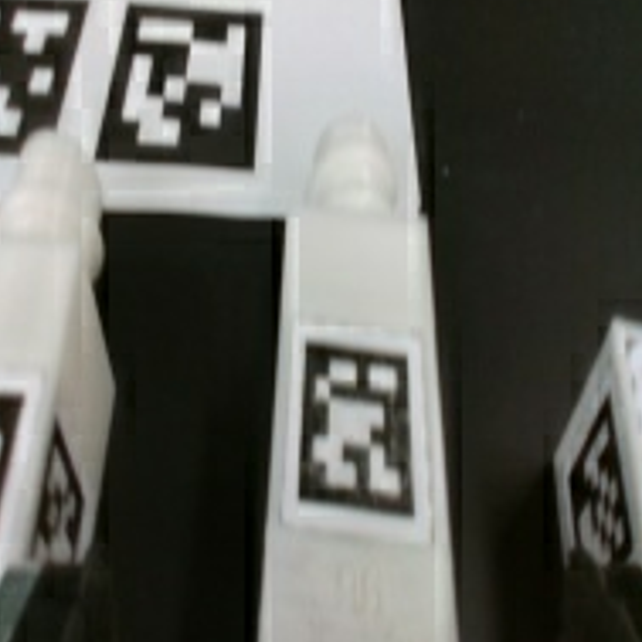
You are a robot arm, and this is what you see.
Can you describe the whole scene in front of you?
Several white, block-like pieces with black-and-white square markers are on a black surface, and at least two of them have rounded stubs at the far end. Behind them, at the upper left, is a flat white sheet or board with more of these markers. The picture is rather blurry, and dark shapes, possibly parts of your gripper, show at the bottom corners.
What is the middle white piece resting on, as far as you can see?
The middle white piece is lying on a black surface.
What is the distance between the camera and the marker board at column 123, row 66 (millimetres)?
Approx. 177 mm
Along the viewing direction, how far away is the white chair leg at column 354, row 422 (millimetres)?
Approx. 97 mm
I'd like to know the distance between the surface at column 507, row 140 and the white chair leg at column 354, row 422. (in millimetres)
Approx. 105 mm
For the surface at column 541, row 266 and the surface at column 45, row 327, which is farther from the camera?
The surface at column 541, row 266
